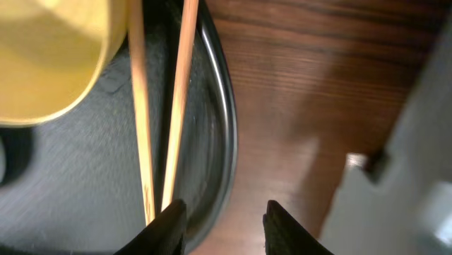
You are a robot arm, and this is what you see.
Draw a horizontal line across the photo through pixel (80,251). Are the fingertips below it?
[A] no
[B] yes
A
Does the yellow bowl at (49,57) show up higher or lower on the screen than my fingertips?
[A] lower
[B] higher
B
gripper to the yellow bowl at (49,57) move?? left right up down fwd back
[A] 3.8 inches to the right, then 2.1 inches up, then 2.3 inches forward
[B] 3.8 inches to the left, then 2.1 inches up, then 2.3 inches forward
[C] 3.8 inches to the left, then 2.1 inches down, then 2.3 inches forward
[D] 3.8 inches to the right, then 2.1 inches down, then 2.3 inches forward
B
